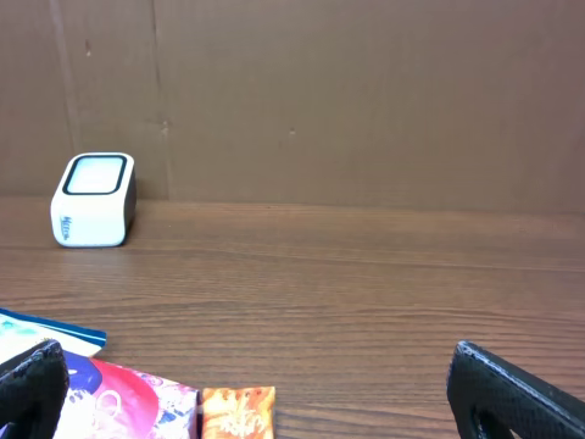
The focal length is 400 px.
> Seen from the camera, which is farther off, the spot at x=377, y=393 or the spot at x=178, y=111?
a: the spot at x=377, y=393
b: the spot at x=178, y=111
b
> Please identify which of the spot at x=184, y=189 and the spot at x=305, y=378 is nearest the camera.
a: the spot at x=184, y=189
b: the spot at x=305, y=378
b
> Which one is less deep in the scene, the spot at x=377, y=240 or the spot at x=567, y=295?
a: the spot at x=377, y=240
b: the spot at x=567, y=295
b
